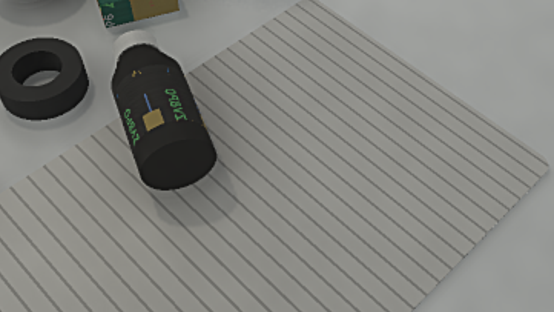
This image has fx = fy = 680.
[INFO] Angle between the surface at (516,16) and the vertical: 90°
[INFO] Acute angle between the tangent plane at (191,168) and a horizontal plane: 90°
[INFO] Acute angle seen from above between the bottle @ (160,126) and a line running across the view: 69°
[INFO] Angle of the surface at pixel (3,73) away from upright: 88°
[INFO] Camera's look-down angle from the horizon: 54°
